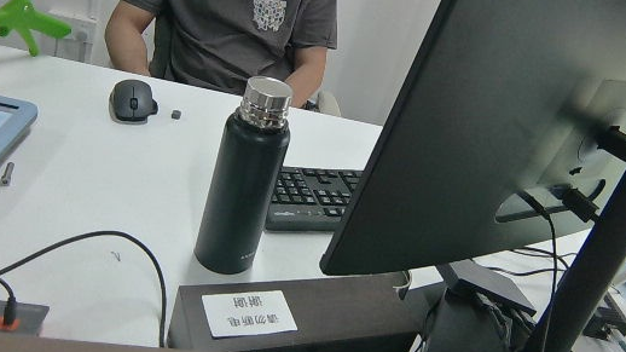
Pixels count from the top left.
Measured in 3D, the distance from the dark monitor at x=558, y=39 to the keyboard at x=312, y=196 is 0.434 meters.
The true width of the black bottle at x=255, y=138 is 0.066 meters.
Between the keyboard at x=312, y=196 and the black bottle at x=255, y=138, the lens is nearest to the black bottle.
The longest measurement of the black bottle at x=255, y=138 is around 0.228 meters.
